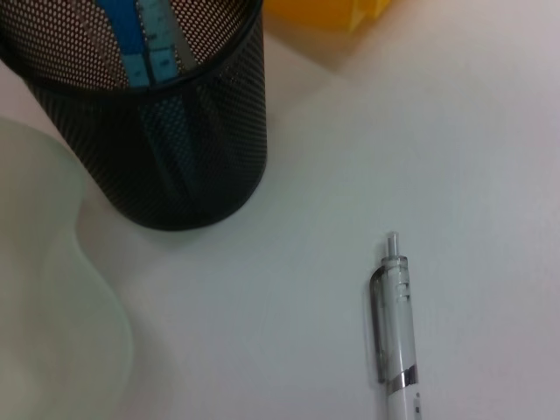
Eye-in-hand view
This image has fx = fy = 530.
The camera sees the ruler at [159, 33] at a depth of 7 in.
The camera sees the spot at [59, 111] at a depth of 6 in.
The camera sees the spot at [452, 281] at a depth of 9 in.
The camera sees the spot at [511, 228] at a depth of 9 in.
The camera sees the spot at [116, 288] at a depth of 9 in.
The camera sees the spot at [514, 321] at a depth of 9 in.
